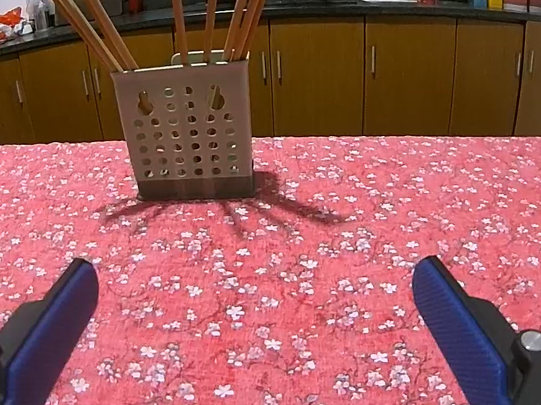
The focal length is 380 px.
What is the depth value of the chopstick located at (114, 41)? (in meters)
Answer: 0.321 meters
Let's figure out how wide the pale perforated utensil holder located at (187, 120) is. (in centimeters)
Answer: 12.8 centimeters
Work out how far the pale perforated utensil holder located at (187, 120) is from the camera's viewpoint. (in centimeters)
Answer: 36.2 centimeters
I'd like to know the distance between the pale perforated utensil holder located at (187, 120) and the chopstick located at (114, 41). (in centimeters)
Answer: 10.3 centimeters
